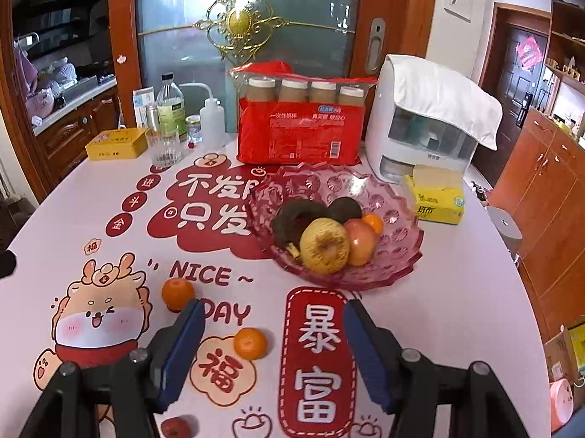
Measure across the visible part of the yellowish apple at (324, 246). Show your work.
Actual size ≈ 6.4 cm
Edge pixels: (299, 246), (350, 246)
Size in the image = 350 − 299 = 51 px
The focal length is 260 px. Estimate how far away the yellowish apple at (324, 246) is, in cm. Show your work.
Distance from the camera = focal length × actual size ÷ size in the image = 260 × 6.4 ÷ 51 = 32.6 cm
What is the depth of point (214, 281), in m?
0.36
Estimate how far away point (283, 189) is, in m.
0.44
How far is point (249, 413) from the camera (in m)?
0.24
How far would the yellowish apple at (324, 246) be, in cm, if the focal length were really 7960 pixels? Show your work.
Distance from the camera = focal length × actual size ÷ size in the image = 7960 × 6.4 ÷ 51 = 998.9 cm
